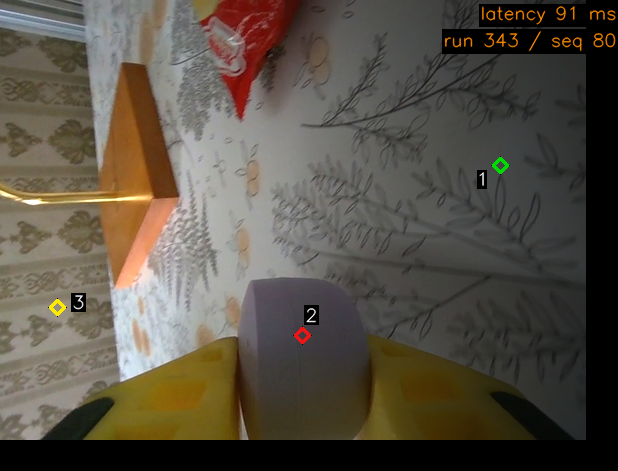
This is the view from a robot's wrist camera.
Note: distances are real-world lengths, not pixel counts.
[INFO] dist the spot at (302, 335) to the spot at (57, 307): 61.2 centimeters
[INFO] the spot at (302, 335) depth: 7.7 centimeters
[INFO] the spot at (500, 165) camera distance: 8.0 centimeters
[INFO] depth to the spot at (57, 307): 55.0 centimeters
